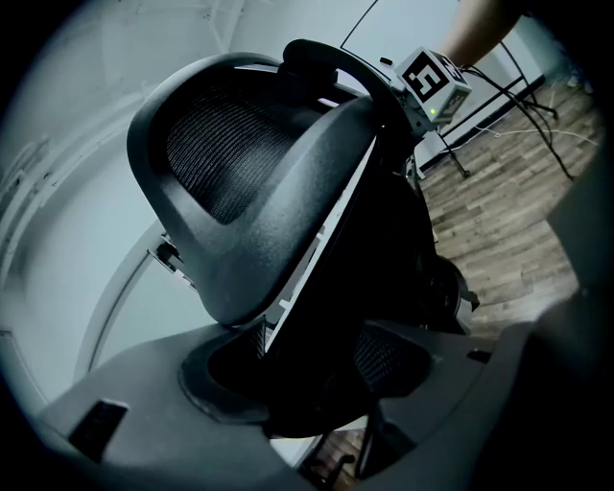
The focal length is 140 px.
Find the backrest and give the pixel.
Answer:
[240,183]

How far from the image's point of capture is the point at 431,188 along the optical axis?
4.721 ft

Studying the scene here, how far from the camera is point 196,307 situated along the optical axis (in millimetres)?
826

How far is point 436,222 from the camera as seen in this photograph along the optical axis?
115.5 cm

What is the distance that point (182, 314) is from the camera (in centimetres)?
76.1

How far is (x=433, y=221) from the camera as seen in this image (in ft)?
3.940
